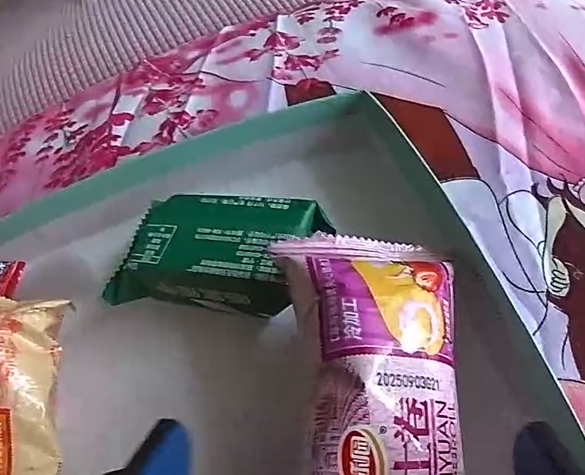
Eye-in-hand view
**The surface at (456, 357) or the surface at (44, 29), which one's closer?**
Looks like the surface at (456, 357).

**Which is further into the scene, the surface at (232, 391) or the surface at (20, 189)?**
It would be the surface at (20, 189).

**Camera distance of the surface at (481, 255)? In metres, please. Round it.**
0.15 meters from the camera.

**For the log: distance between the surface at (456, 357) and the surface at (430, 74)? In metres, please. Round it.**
Around 0.18 meters.

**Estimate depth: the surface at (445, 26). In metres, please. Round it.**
Depth: 0.29 meters.

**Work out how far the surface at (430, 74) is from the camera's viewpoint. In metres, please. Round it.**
I'd estimate 0.26 meters.

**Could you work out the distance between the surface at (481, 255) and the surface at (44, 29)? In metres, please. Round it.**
approx 0.47 meters

